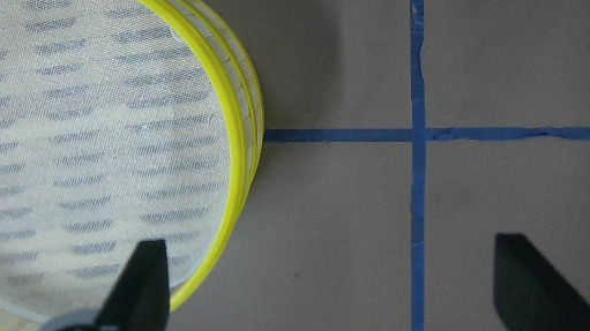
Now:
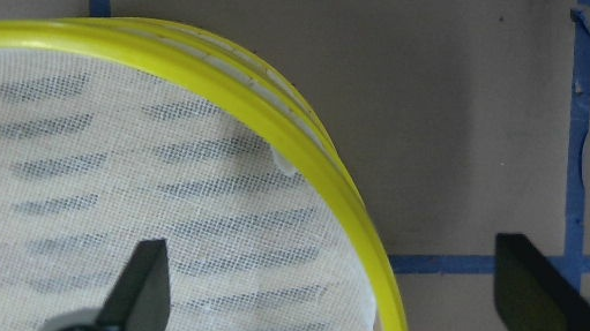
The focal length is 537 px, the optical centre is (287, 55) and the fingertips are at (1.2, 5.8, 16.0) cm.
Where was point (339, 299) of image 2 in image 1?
[221, 121]
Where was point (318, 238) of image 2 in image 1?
[205, 85]
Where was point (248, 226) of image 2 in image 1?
[166, 78]
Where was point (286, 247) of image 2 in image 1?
[188, 90]
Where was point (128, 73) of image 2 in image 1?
out of view
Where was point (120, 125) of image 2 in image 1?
[92, 21]
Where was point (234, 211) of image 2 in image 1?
[158, 70]
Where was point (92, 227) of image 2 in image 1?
[79, 81]
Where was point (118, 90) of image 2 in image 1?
[89, 1]
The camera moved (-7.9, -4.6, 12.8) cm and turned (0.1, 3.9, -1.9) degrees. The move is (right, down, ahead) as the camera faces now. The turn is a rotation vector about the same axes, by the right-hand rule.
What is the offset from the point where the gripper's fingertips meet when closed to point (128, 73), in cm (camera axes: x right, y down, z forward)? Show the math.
Match in image 1: out of view, so can't triangulate
Depth by eye ≈ 18.2 cm
Right of the camera = (x - centre x) * depth / focal length = (128 - 287) * 18.2 / 537 = -5.4 cm
Down from the camera = (y - centre y) * depth / focal length = (73 - 55) * 18.2 / 537 = 0.6 cm
From the fingertips = (right, down, depth) - fingertips = (-5.4, 0.6, 18.2) - (1.2, 5.8, 16.0) = (-6.6, -5.2, 2.2) cm
Is that point where the fingertips would close? no
